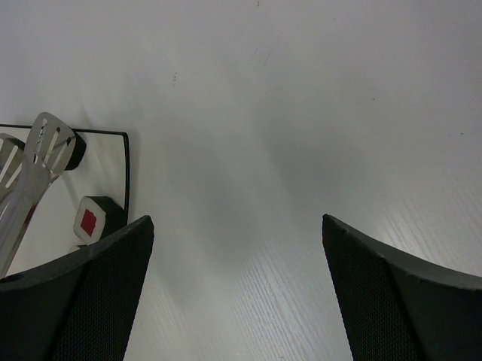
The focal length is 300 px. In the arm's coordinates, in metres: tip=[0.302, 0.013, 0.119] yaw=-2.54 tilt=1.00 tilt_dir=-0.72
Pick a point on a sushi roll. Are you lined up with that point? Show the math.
Sushi roll: at (101, 217)
Spot straight below the gripper: (283, 215)
Gap right in the picture: about -0.162 m
Gap up in the picture: about -0.001 m
Picture right, in the arm's axes = (cos(yaw), sin(yaw)) = (cos(-2.54), sin(-2.54)) = (-0.824, -0.566)
Picture up, in the arm's axes = (-sin(yaw), cos(yaw)) = (0.566, -0.824)
Move = gap right * picture right + gap up * picture up = -0.162 * (-0.824, -0.566) + (-0.001) * (0.566, -0.824) = (0.133, 0.093) m
New position = tip + move = (0.302, 0.013) + (0.133, 0.093) = (0.435, 0.106) m
Distance to move = sqrt(0.133^2 + 0.093^2) = 0.162 m
Lined up (within 0.02 m)? 0.162 >= 0.02, so no
